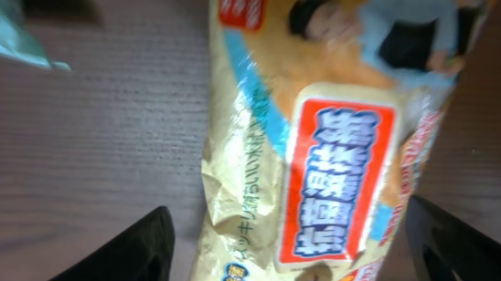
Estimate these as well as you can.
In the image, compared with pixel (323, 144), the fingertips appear lower.
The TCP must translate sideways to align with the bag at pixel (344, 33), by 2.2 centimeters to the right.
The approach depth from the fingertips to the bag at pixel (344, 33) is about 3.6 centimeters.
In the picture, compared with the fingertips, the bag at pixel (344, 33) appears higher.
